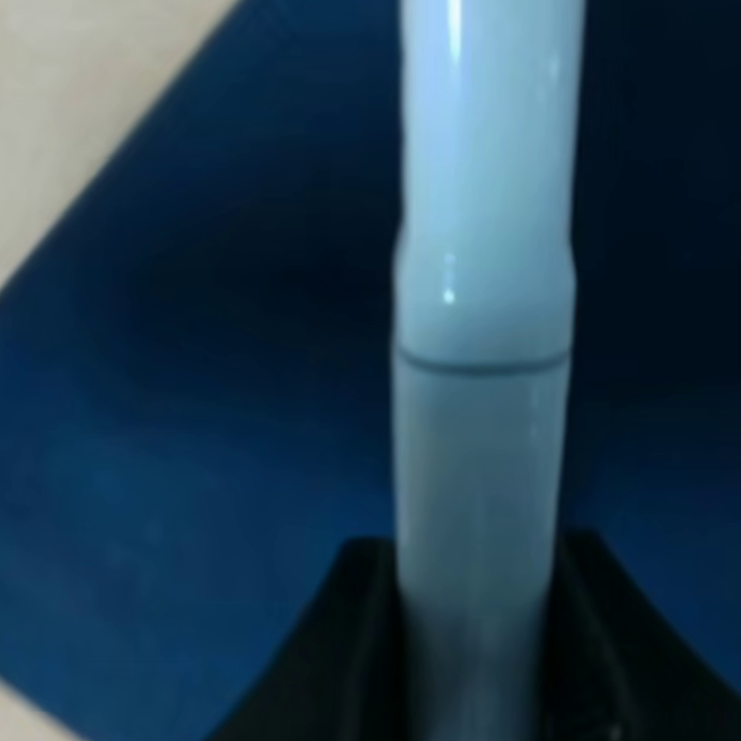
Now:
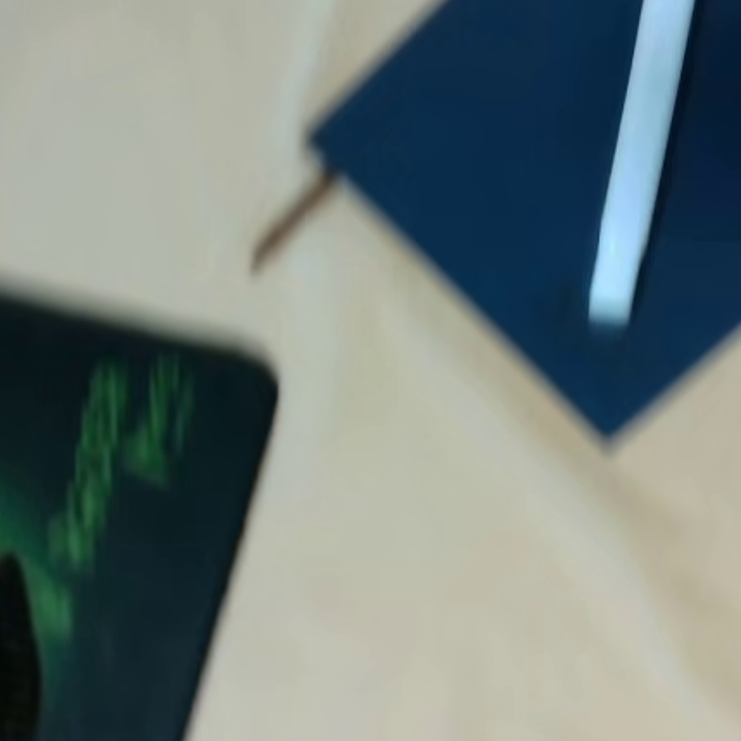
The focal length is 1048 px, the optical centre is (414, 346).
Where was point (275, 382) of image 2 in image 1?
out of view
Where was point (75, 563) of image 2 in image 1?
out of view
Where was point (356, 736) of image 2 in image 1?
out of view
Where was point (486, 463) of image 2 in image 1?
out of view
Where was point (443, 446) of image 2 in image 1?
out of view
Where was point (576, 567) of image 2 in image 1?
out of view
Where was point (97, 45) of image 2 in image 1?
out of view
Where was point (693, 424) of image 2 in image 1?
out of view
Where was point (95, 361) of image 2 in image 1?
out of view
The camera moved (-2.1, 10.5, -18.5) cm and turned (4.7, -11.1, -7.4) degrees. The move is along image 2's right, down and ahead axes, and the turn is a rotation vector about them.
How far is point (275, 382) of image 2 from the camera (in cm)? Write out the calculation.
In image 1: out of view, so can't triangulate
Depth ~ 38.8 cm
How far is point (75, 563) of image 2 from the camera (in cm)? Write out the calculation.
In image 1: out of view, so can't triangulate
Depth ~ 40.5 cm
